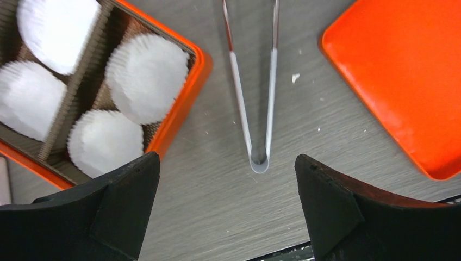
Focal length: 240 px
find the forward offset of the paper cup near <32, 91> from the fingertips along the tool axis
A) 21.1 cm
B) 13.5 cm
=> B
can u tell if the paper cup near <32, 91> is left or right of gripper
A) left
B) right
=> A
